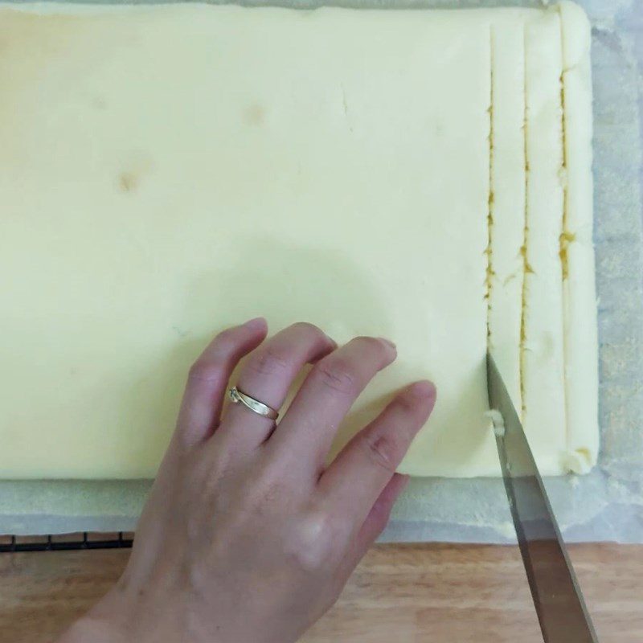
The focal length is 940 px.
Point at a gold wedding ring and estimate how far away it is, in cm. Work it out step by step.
Location: (252, 403)
Endpoints: (228, 391), (277, 417)
Size in the image = sqrt((277 - 228)^2 + (417 - 391)^2) = 55 px
True size: about 2.0 cm
Depth = focal length * true size / size in the image = 940 * 2.0 / 55 = 34.2 cm
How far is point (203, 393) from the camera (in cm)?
35.6
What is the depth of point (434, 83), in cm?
40.3
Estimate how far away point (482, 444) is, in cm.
39.1
